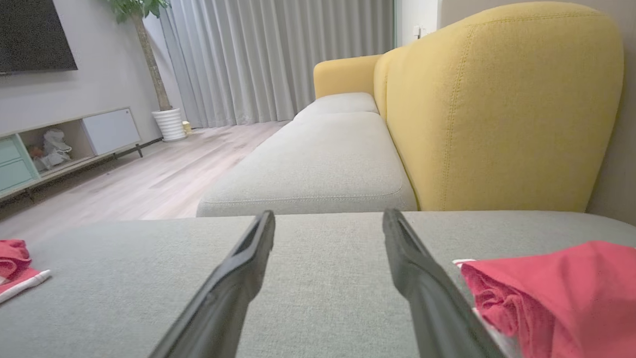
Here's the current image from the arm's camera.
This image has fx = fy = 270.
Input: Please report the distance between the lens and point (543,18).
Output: Around 0.42 metres.
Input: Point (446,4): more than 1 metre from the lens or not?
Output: Yes.
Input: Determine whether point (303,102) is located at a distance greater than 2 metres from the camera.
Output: Yes.
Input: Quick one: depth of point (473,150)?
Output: Around 0.49 metres.
